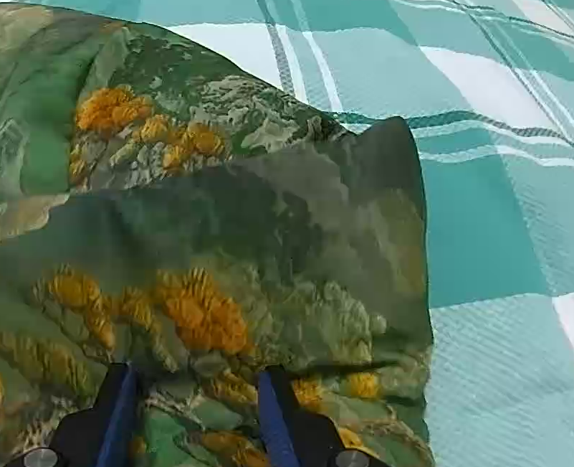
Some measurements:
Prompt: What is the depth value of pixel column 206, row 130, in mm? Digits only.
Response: 123

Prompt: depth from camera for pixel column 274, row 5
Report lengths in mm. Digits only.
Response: 255

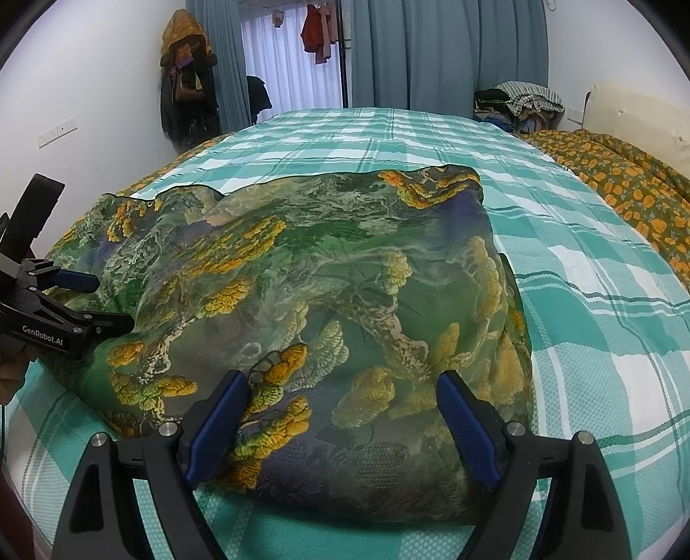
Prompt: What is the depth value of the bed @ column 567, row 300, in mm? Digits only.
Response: 190

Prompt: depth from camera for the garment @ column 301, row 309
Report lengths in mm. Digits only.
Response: 124

